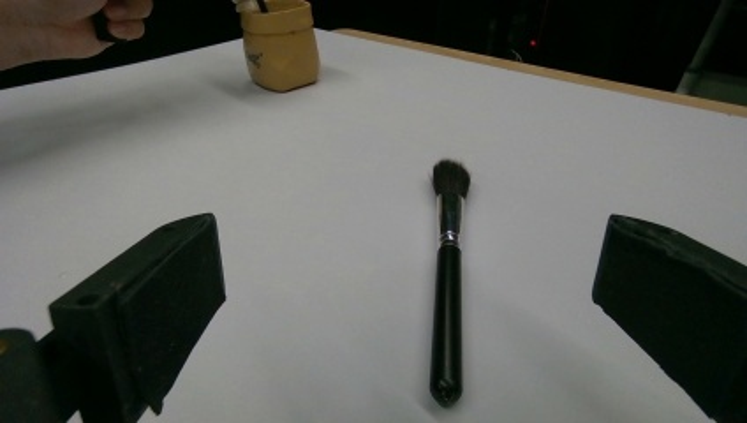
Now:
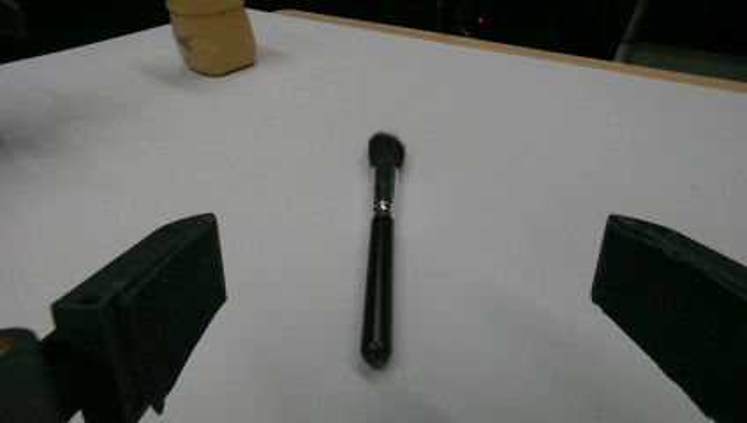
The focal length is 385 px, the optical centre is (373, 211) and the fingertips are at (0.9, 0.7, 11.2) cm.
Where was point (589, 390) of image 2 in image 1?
out of view
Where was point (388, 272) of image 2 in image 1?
[457, 305]
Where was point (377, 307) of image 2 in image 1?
[447, 342]
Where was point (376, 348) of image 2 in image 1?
[446, 385]
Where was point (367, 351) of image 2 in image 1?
[437, 389]
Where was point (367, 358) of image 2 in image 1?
[437, 396]
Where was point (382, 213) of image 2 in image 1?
[449, 243]
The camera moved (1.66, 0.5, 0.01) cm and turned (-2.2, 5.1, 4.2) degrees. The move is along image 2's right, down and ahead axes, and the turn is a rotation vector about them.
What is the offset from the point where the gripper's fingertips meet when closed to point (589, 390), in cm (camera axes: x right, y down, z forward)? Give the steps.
In image 1: out of view, so can't triangulate
Estimated depth ~ 13.0 cm
Right of the camera = (x - centre x) * depth / focal length = (589 - 373) * 13.0 / 385 = 7.3 cm
Down from the camera = (y - centre y) * depth / focal length = (390 - 211) * 13.0 / 385 = 6.0 cm
Offset = (right, down, depth) - fingertips = (7.3, 6.0, 13.0) - (0.9, 0.7, 11.2) = (6.4, 5.3, 1.8) cm
Is that point where the fingertips would close? no
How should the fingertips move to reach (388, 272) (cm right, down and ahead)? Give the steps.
In image 1: (457, 305)
Lens distortion: small
With the camera's turn undone = (457, 305) rotated by (2.2, -5.1, -4.2) degrees = (427, 283)
Parallax in x = 427 - 388 = 39 px
Pixels from centre = 427 - 373 = 54 px
Depth = (focal length * move right - pixels from centre * move ahead) / parallax = (385 * 1.66 - 54 * 0.01) / 39 = (639.1 - 0.54) / 39 = 638.56 / 39 = 16.4 cm
Right of the camera = (x - centre x) * depth / focal length = (388 - 373) * 16.4 / 385 = 0.6 cm
Down from the camera = (y - centre y) * depth / focal length = (272 - 211) * 16.4 / 385 = 2.6 cm
Offset = (right, down, depth) - fingertips = (0.6, 2.6, 16.4) - (0.9, 0.7, 11.2) = (-0.3, 1.9, 5.2) cm
Is that point where the fingertips would close? no
